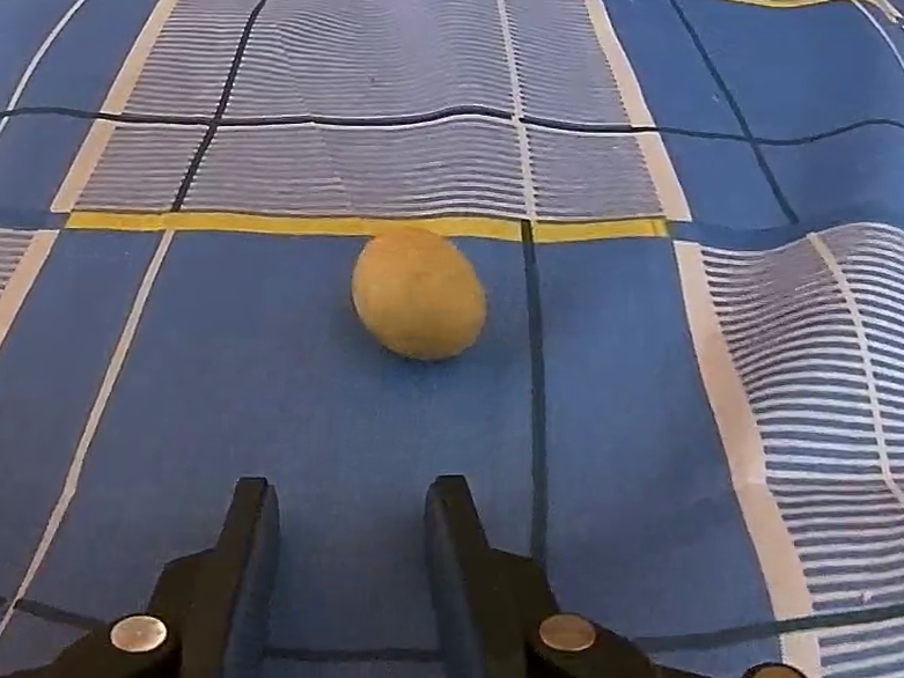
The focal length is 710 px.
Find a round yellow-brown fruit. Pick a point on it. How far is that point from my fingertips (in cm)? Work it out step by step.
Where the fingertips would meet: pixel (353, 503), depth ≈ 12.9 cm
Round yellow-brown fruit: pixel (420, 294), depth ≈ 13.7 cm
Ahead = object depth - fingertip depth = 13.7 - 12.9 = 0.8 cm
Right of the fingertips ≈ 1.3 cm
Down from the fingertips ≈ -3.9 cm
Distance = √(ahead² + right² + down²) = √(0.8² + 1.3² + (-3.9)²) = 4.2 cm
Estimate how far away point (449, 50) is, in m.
0.225
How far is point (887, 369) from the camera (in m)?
0.127
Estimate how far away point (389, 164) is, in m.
0.191
